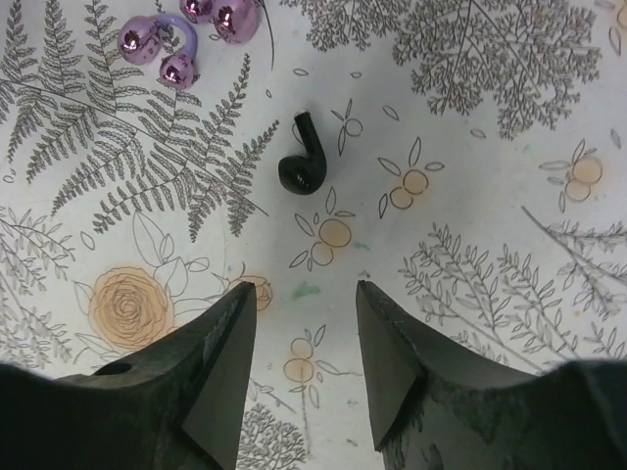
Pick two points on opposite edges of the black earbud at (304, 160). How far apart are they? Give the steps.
Real size: about 2.5 cm
Endpoints: (294, 192), (315, 131)
Size in pixels = sqrt((315 - 294)^2 + (192 - 131)^2) = 65 px
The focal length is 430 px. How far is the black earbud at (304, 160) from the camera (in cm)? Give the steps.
Depth = focal length * real size / size in pixels = 430 * 2.5 / 65 = 16.5 cm
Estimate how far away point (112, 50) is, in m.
0.173
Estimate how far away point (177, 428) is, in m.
0.064
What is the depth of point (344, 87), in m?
0.161
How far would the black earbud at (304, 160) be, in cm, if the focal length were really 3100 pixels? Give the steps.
Depth = focal length * real size / size in pixels = 3100 * 2.5 / 65 = 119.2 cm
